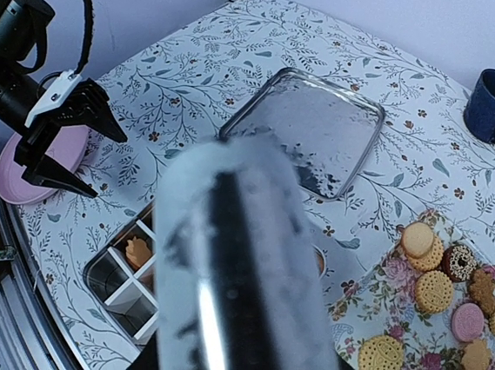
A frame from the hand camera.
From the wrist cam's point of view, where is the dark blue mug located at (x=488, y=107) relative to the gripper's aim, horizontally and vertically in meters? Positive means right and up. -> [0.360, 0.024]
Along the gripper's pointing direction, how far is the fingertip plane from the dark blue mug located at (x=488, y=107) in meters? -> 0.244
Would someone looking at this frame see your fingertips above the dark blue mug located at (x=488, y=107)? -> no
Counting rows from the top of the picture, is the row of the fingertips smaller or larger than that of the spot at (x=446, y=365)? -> smaller
